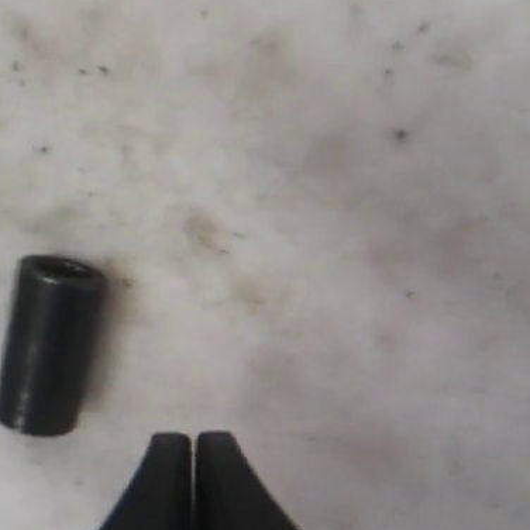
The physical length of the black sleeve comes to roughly 37 mm.
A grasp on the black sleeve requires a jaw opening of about 18 mm.
